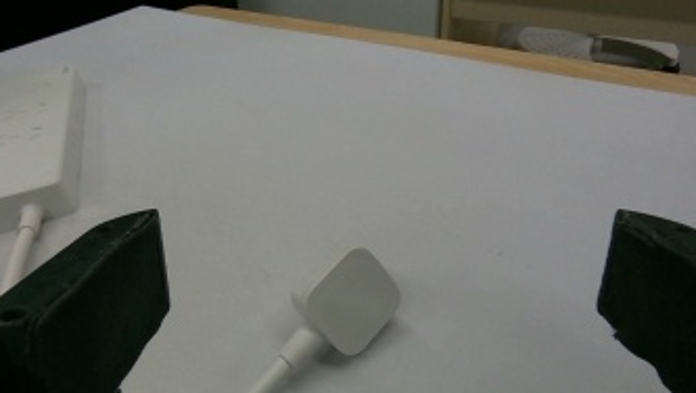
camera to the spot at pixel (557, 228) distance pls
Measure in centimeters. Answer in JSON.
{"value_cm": 24.1}
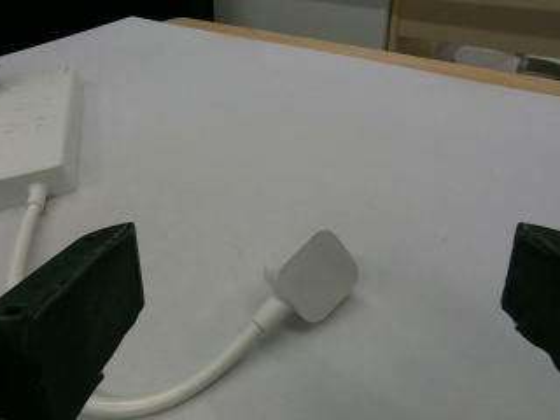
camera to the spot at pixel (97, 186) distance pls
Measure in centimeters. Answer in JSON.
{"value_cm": 27.8}
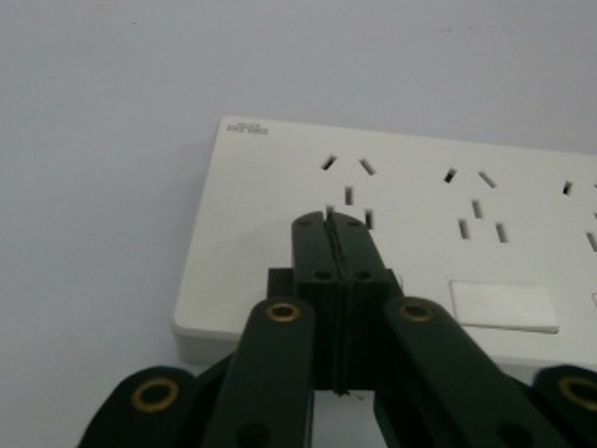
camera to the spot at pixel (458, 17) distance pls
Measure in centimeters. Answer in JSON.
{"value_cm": 26.5}
